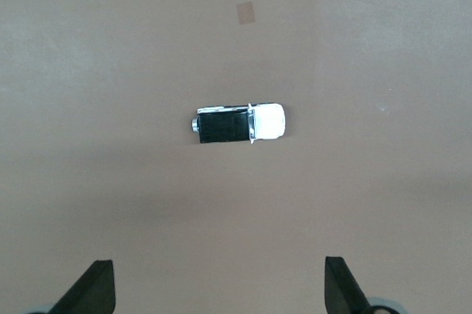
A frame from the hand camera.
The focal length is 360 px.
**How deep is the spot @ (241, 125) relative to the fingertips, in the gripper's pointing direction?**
34.0 cm.

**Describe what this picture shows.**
A small black, white and silver object lies on a plain brownish-grey surface, with two dark gripper fingers visible at the bottom edge.

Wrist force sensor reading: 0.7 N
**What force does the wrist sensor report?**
The wrist sensor reports a force of 0.7 N.

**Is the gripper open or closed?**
The gripper is open.

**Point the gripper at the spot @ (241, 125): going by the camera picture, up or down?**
Up.

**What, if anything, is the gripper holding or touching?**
The gripper isn't holding or touching any object.

